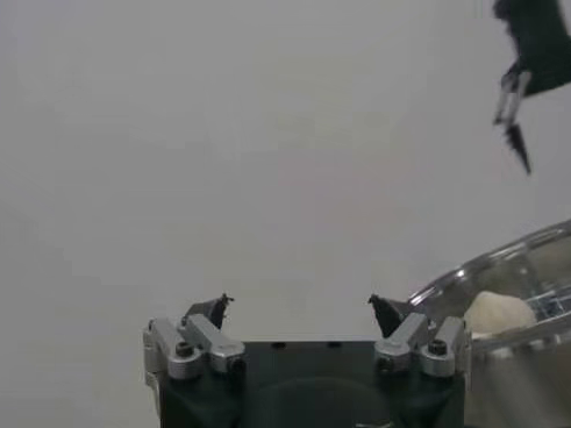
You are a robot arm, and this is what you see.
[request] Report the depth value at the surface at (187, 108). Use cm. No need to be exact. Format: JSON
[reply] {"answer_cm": 70}
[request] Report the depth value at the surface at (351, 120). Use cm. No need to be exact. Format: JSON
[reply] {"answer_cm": 73}
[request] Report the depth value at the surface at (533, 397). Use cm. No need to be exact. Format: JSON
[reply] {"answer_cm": 25}
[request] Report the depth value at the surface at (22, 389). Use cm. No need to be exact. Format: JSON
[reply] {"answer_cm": 61}
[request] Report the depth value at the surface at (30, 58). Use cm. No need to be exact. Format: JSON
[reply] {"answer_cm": 68}
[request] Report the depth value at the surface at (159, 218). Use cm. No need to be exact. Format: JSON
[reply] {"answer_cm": 67}
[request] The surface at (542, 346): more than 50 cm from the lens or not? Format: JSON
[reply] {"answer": false}
